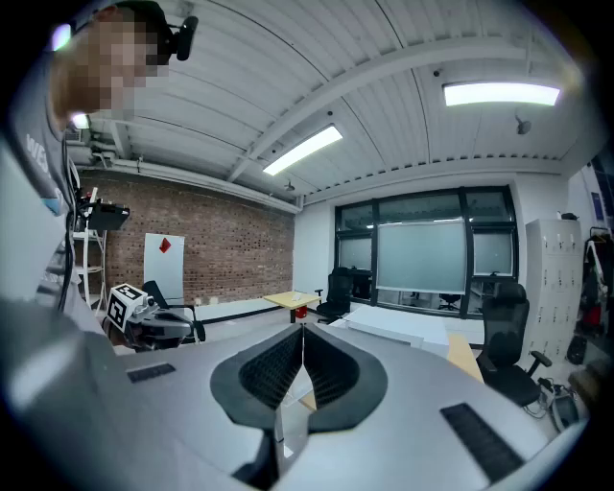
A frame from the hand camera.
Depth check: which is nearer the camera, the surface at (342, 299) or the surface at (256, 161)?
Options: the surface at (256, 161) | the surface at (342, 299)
the surface at (256, 161)
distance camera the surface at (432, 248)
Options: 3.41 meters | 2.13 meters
2.13 meters
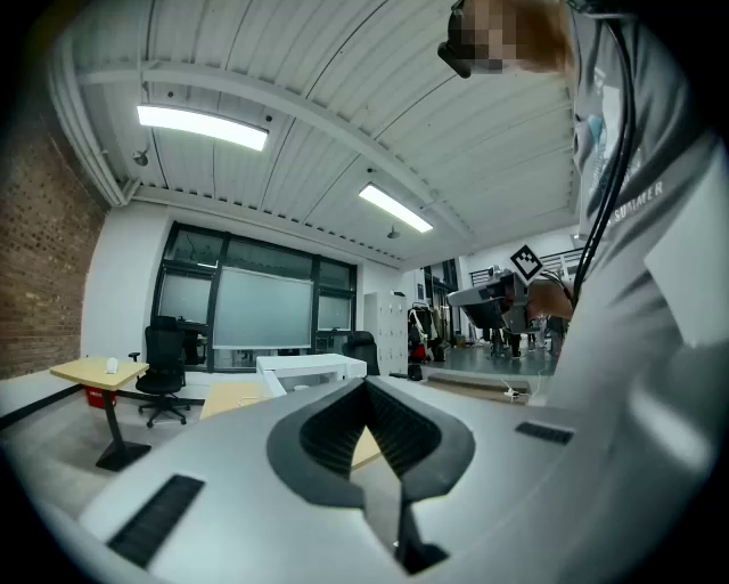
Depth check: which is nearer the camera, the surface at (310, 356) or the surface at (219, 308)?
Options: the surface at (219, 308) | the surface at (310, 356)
the surface at (310, 356)
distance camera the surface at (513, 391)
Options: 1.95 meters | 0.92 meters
1.95 meters
